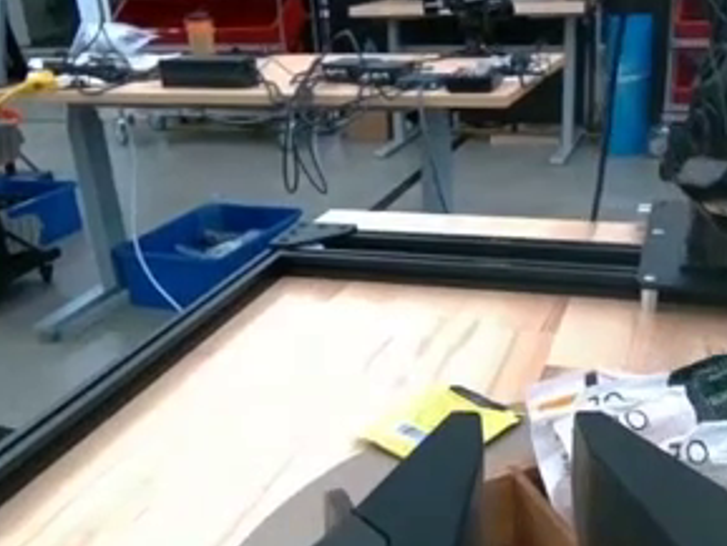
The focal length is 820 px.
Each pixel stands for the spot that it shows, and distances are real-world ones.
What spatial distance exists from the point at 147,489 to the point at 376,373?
0.162 metres

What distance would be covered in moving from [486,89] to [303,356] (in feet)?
4.898

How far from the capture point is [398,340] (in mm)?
581

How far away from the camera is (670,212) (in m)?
0.697

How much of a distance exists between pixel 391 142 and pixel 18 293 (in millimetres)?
1937

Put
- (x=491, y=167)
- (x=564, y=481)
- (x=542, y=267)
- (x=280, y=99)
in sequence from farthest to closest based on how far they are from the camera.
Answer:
(x=491, y=167) > (x=280, y=99) > (x=542, y=267) > (x=564, y=481)

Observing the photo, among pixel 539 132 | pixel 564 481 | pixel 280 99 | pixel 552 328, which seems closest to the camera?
pixel 564 481

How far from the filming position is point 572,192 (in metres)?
3.364

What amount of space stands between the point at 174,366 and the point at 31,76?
2064 mm

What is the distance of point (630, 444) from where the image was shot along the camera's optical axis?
8.9cm

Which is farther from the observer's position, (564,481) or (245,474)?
(245,474)

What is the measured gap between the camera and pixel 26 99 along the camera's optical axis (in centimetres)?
238.1

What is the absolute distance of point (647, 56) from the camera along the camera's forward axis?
3.928 meters

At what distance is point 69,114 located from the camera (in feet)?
9.006

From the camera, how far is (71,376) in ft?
8.122

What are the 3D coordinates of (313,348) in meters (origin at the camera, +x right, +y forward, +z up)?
(-0.033, 0.581, -0.054)

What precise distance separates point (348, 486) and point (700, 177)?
248 millimetres

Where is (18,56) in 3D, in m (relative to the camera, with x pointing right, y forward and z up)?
(-0.992, 2.526, 0.627)

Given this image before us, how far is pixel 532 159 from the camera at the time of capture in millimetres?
3885

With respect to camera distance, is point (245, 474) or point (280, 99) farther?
point (280, 99)

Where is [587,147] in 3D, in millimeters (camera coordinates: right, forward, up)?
(1145, 4073, 639)

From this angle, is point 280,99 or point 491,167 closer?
point 280,99

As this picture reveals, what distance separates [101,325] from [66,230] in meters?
0.801
